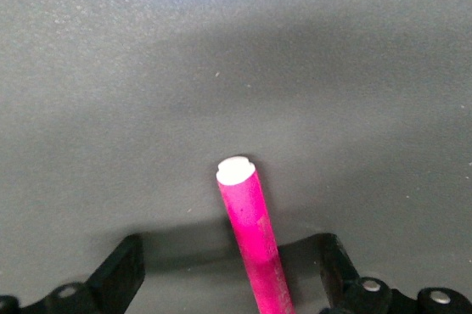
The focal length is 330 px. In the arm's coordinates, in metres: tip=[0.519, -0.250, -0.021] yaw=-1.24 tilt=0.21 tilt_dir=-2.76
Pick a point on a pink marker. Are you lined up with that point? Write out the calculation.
Pink marker: at (238, 182)
Spot straight below the gripper: (233, 259)
Error right in the picture ≈ 0.006 m
Error up in the picture ≈ 0.056 m
Picture right, in the arm's axes = (cos(yaw), sin(yaw)) = (cos(-1.24), sin(-1.24)) = (0.325, -0.946)
Picture up, in the arm's axes = (-sin(yaw), cos(yaw)) = (0.946, 0.325)
Move = error right * picture right + error up * picture up = 0.006 * (0.325, -0.946) + 0.056 * (0.946, 0.325) = (0.055, 0.013) m
Goal = tip + move = (0.519, -0.250) + (0.055, 0.013) = (0.574, -0.237) m
Length of the move = sqrt(0.055^2 + 0.013^2) = 0.057 m
Lined up (within 0.02 m)? 0.057 >= 0.02, so no
